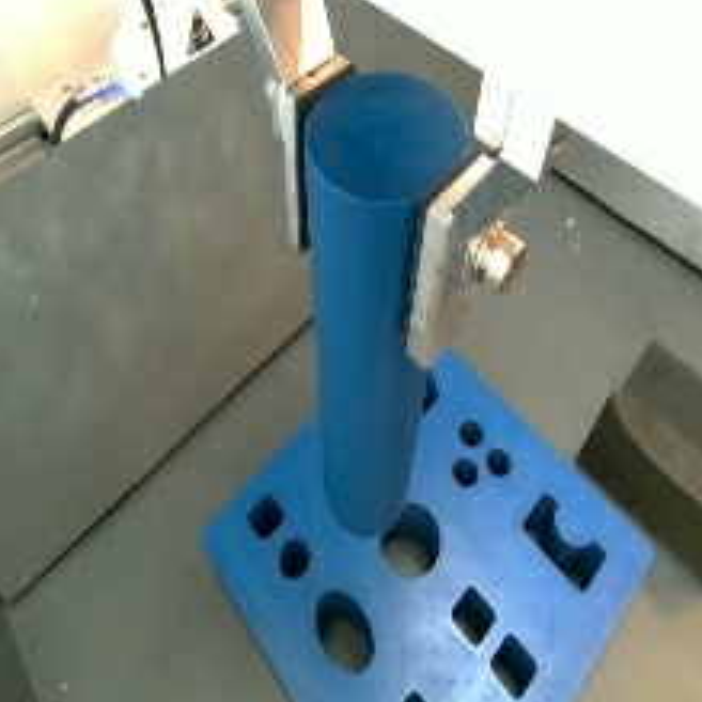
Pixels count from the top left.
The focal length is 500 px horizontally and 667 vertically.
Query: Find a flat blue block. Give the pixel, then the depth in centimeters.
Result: (549, 620), 32.1 centimeters
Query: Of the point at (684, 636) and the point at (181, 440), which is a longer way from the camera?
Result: Of the point at (684, 636) and the point at (181, 440), the one sitting further away is the point at (181, 440).
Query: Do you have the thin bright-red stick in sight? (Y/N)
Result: N
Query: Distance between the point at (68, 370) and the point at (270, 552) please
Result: The distance of the point at (68, 370) from the point at (270, 552) is about 19.3 centimeters.
